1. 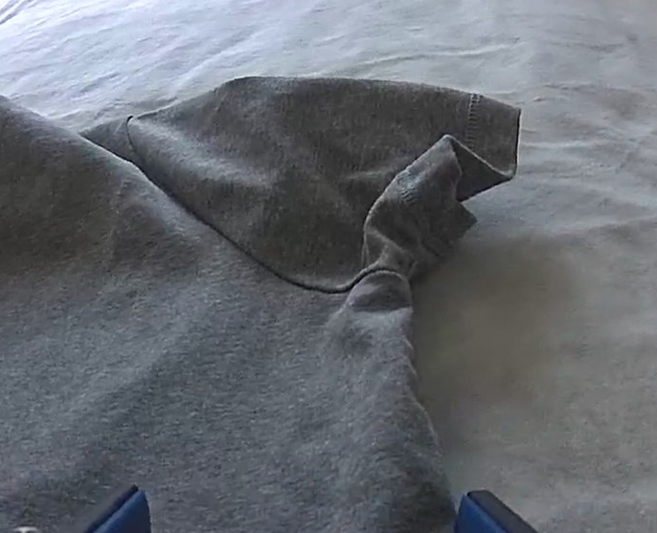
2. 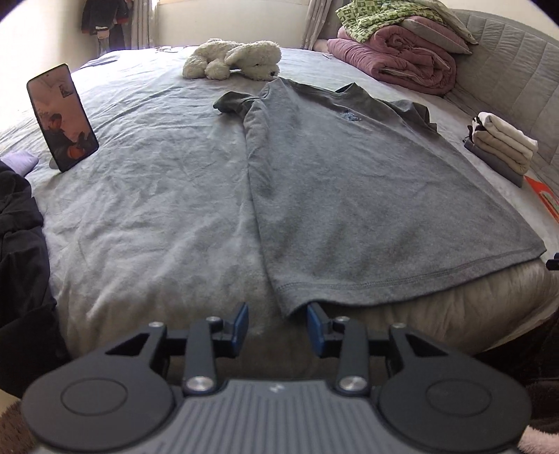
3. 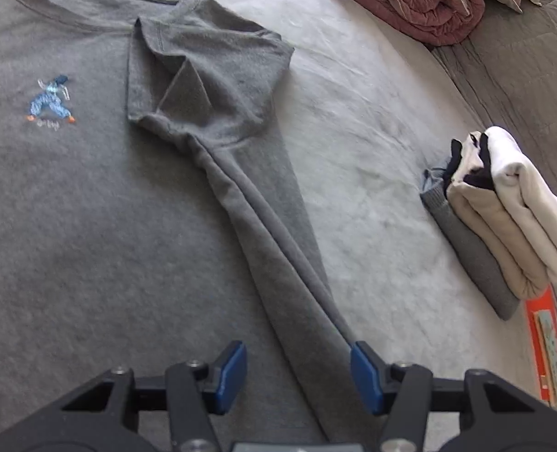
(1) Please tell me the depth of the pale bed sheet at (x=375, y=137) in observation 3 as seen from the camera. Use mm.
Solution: 366 mm
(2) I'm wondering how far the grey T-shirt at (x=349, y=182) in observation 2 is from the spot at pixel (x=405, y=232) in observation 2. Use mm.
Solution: 90 mm
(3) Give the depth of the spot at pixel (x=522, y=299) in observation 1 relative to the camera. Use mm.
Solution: 230 mm
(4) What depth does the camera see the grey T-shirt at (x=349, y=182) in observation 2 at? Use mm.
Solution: 296 mm
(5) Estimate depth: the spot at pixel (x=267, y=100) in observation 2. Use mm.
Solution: 423 mm
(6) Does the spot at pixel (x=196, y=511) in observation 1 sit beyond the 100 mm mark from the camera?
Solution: yes
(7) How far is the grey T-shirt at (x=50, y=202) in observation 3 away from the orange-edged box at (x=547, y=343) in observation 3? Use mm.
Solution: 644 mm
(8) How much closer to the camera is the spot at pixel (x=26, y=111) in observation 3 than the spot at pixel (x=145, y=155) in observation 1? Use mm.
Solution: 154 mm
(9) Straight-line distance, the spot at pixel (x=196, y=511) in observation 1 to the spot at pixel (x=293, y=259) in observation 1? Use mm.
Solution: 100 mm
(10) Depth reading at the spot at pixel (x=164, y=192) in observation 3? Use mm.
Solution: 184 mm
